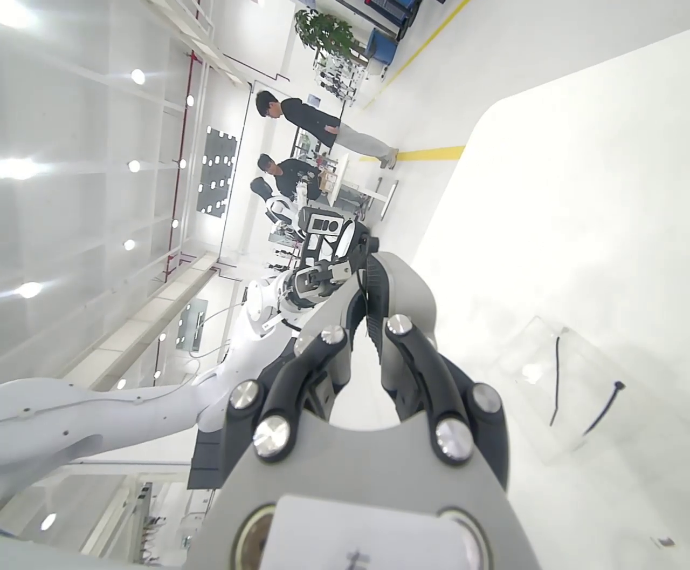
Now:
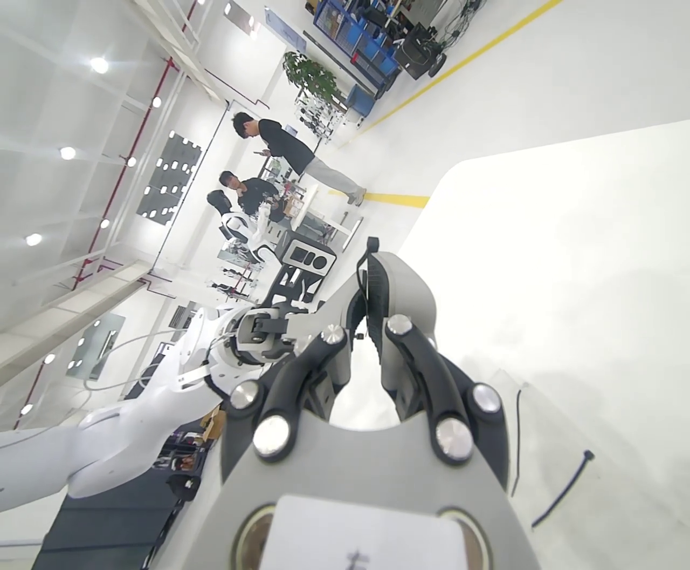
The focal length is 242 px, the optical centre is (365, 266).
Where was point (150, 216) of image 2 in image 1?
[207, 211]
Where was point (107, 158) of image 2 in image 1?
[163, 164]
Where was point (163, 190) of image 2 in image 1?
[212, 185]
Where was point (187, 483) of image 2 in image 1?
hidden
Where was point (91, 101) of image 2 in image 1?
[138, 112]
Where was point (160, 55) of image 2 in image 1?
[183, 51]
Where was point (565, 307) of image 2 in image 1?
[609, 250]
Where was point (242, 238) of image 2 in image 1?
[287, 220]
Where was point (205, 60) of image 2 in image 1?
[222, 44]
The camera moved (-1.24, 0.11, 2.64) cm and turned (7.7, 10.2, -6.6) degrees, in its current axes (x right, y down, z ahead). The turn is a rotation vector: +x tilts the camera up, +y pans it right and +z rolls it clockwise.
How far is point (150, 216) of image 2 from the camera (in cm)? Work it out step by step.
Match in image 1: (207, 211)
Lens distortion: small
Corrected for the turn = (207, 211) rotated by (-7.7, -10.2, 6.6) degrees = (150, 217)
Parallax in y = 217 - 216 = 1 px, too small to triangulate
Depth by eye ≈ 541.5 cm
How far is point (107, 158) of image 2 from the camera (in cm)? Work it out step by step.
Match in image 1: (163, 164)
Lens distortion: small
Corrected for the turn = (163, 164) rotated by (-7.7, -10.2, 6.6) degrees = (106, 159)
Parallax in x = 106 - 107 = -1 px, too small to triangulate
Depth by eye ≈ 458.8 cm
